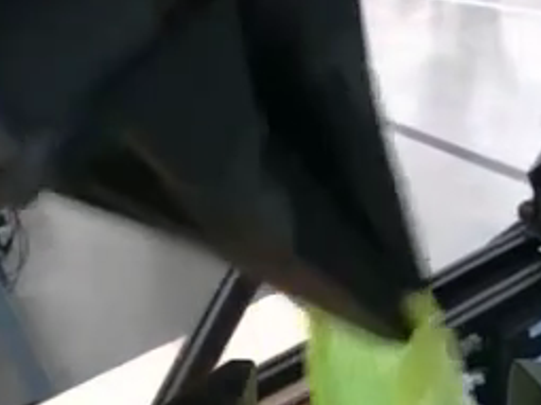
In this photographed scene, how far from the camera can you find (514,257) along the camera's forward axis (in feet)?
2.136

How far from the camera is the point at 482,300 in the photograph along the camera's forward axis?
0.607 metres

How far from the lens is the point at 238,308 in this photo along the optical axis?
470 mm

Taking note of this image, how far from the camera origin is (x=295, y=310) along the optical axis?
0.679m

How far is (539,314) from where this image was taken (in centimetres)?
61.0

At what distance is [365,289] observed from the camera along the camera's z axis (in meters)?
0.125

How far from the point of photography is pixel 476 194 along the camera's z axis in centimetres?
262.4

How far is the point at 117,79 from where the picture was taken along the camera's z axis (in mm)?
97

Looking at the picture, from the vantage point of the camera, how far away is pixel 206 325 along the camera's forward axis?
0.470 meters

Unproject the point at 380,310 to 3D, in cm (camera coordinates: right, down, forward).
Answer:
(2.1, 2.1, 12.8)
